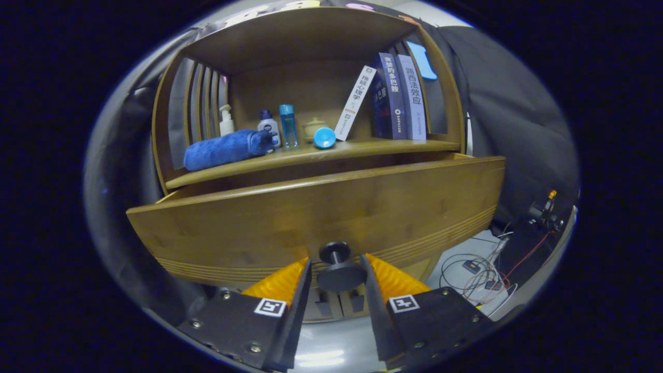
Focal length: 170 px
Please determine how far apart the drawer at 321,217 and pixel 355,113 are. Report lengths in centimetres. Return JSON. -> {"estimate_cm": 33.2}
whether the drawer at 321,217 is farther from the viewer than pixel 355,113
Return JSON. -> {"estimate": false}
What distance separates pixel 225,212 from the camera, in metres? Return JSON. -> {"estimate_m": 0.120}
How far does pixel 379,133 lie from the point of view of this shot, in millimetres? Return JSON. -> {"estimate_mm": 431}
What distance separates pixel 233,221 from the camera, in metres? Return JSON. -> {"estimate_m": 0.124}
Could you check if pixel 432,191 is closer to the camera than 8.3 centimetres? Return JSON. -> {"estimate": false}
